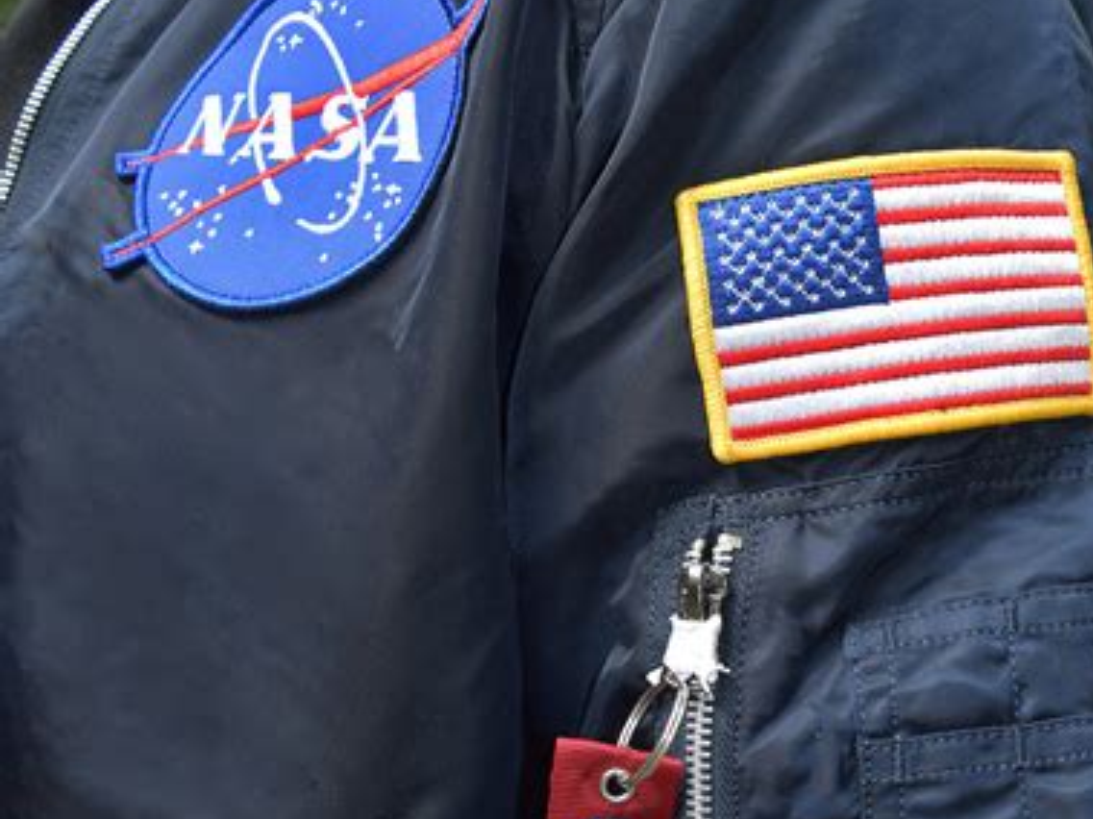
Tell me how long the key ring at 670,731 is, end to end. -> About 0.031 m.
Tell me the distance from the viewpoint to the key ring at 670,731. -> About 0.583 m.
Please tell me the depth of the zipper at 702,785 as seen from the camera. -> About 0.588 m.
